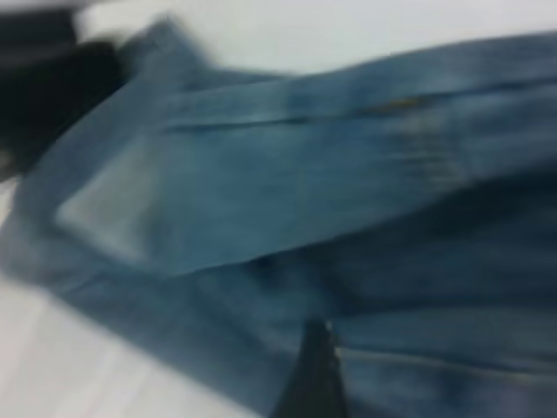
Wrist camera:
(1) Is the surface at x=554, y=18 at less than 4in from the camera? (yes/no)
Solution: No
